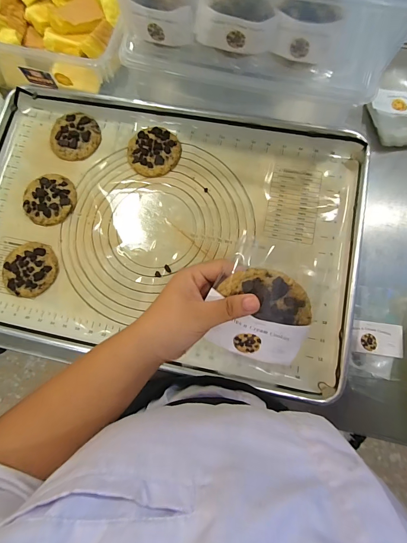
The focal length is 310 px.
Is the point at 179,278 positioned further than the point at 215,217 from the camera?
No

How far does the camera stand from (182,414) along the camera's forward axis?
254mm

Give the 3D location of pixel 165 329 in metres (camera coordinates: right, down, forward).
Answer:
(-0.031, 0.046, 0.252)

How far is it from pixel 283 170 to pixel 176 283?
0.33 metres

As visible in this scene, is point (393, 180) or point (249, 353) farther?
point (393, 180)

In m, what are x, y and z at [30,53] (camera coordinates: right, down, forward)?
(-0.308, -0.386, 0.535)

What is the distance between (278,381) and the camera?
0.44 m

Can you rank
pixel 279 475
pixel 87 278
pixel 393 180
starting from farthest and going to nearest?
1. pixel 393 180
2. pixel 87 278
3. pixel 279 475

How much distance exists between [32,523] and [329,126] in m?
0.56

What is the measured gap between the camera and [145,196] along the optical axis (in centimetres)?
49.8

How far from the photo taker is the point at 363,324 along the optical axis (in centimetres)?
48.9

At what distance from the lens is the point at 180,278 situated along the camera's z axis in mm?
269

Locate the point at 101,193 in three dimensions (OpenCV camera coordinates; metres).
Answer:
(-0.167, -0.127, 0.500)

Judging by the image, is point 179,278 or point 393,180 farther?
point 393,180

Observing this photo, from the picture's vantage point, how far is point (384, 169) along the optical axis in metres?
0.53

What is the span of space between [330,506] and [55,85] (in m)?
0.64

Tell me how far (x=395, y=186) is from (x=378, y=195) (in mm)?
34

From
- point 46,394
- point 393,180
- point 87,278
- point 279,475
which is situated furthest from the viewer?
point 393,180

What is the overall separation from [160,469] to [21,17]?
0.75 meters

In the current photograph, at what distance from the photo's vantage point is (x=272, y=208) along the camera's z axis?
48.9cm

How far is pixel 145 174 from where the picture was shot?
0.50 meters

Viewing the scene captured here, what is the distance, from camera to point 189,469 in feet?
0.65

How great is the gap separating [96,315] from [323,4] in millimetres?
487
